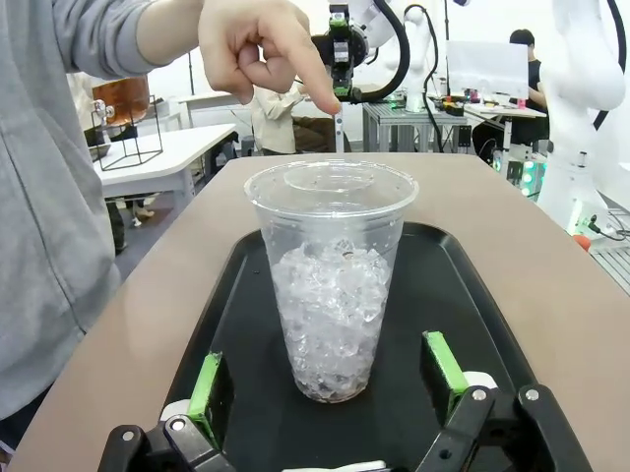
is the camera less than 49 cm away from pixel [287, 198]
yes
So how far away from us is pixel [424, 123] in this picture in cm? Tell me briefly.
Approximately 214 cm.
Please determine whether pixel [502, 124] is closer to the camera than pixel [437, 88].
yes
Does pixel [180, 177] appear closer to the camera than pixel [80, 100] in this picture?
yes
